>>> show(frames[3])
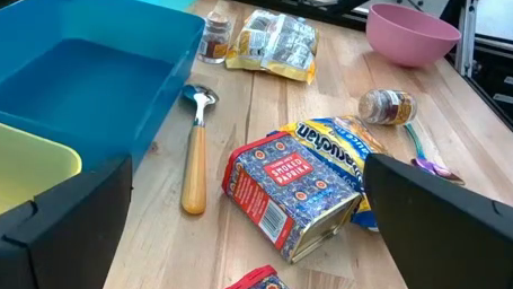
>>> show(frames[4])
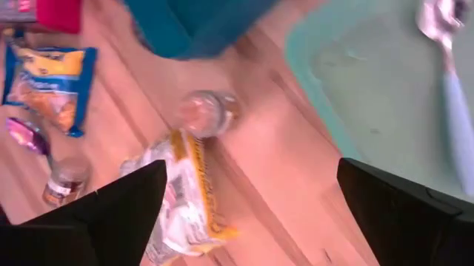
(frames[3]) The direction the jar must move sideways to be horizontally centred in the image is left.
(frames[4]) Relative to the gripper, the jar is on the left.
